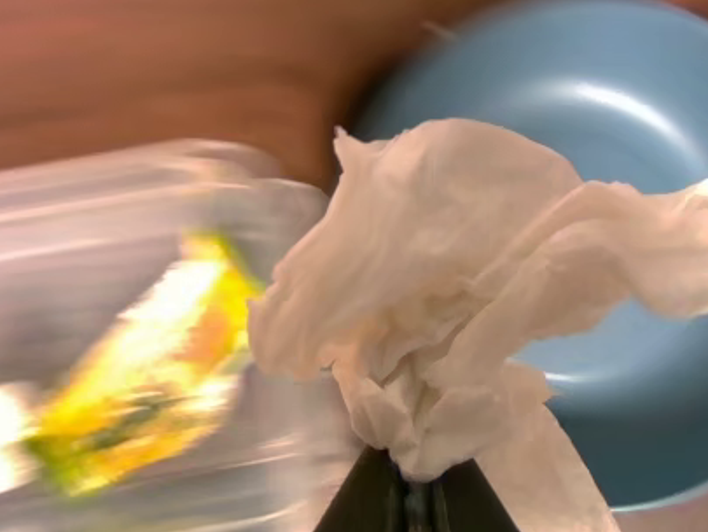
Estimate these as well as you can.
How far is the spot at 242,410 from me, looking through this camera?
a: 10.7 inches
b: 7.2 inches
a
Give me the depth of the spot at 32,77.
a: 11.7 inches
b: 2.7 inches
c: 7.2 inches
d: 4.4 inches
a
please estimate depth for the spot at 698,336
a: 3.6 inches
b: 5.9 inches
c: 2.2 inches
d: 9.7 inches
d
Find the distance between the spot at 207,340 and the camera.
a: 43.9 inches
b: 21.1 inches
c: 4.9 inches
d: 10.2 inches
d
